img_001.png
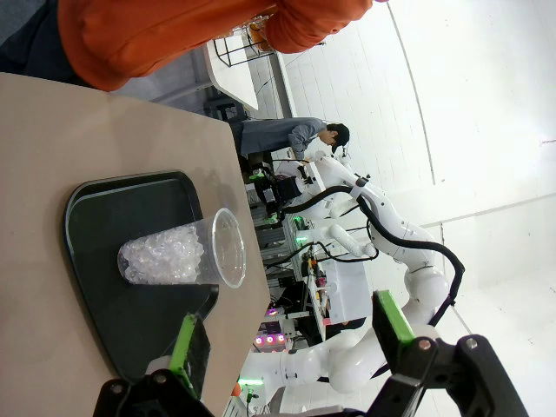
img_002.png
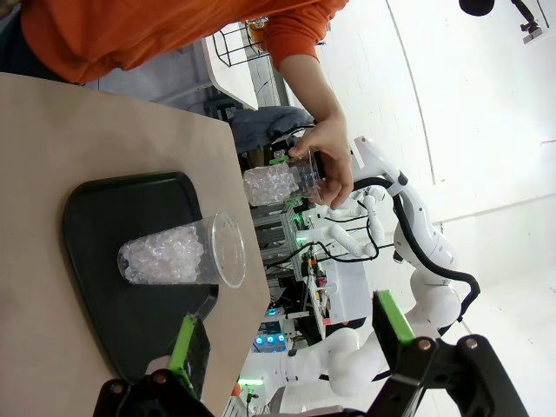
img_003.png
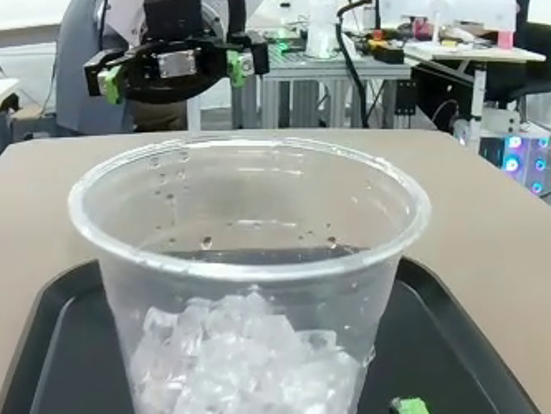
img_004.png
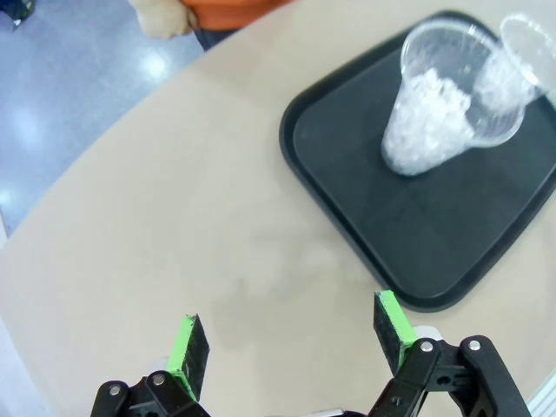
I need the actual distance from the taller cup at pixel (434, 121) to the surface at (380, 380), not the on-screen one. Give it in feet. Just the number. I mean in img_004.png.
0.9
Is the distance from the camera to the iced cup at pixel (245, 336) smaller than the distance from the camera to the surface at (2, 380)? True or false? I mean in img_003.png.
true
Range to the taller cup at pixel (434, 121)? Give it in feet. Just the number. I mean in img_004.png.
0.6
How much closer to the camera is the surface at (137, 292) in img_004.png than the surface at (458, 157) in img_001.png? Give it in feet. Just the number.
10.8
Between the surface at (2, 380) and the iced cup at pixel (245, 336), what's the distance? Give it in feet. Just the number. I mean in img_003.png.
0.8
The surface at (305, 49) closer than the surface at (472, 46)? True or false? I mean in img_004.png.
false
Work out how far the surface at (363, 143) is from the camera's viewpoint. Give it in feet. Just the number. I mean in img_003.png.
2.4
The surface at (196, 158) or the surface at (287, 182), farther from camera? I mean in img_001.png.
surface at (287, 182)
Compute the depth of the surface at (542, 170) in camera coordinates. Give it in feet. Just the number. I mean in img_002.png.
10.9
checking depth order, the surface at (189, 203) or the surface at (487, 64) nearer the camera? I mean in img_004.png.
surface at (487, 64)
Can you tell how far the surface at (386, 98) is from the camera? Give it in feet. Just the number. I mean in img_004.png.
1.1
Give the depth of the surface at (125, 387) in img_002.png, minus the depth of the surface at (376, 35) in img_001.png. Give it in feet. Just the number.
-11.0
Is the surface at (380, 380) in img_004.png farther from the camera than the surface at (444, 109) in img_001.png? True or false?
false
